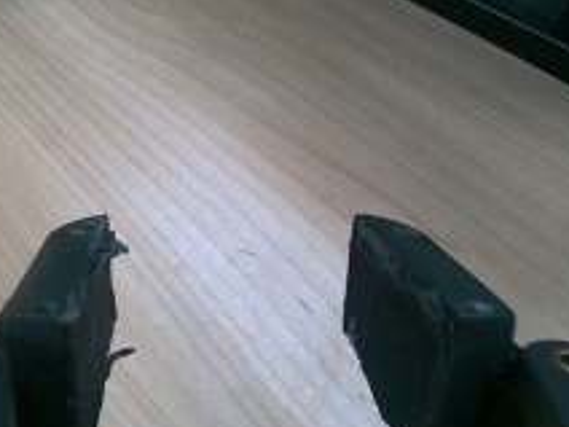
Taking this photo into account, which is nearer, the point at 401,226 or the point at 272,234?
the point at 401,226

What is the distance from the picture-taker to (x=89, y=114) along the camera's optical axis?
8.65 inches

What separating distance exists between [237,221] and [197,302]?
0.103 ft

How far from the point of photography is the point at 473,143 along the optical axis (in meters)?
0.214

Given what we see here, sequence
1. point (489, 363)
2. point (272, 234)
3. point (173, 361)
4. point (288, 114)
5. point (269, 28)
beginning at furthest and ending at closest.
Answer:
point (269, 28) > point (288, 114) > point (272, 234) > point (173, 361) > point (489, 363)

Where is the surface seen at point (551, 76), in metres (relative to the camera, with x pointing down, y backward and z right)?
(-0.049, -0.230, 0.094)

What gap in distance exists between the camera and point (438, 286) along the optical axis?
0.264 ft

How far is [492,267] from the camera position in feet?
0.619

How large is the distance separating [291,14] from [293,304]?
12.9cm

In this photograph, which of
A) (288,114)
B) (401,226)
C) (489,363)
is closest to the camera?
(489,363)

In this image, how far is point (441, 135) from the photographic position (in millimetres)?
215

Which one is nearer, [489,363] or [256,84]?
[489,363]

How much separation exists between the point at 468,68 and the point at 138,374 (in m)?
0.163

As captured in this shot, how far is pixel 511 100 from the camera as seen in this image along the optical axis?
0.734 ft

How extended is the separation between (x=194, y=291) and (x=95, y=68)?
0.110 metres

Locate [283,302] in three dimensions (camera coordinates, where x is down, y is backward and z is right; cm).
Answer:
(2.7, -18.1, -0.1)

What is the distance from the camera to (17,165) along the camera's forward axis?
0.207 m

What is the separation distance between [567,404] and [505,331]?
11mm

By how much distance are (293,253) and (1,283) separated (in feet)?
0.320

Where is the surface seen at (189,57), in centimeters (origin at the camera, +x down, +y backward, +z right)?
(-6.3, -23.5, -3.9)

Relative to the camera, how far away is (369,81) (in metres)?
0.228

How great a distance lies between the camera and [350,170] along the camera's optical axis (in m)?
0.207

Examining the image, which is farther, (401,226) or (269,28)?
(269,28)
